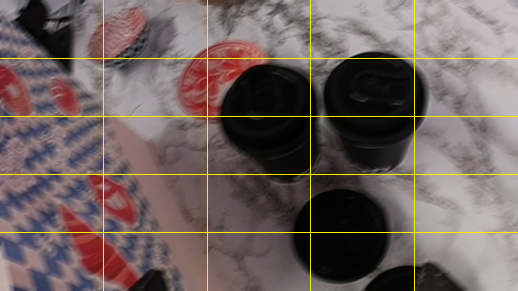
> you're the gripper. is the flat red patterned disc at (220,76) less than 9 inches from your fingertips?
no
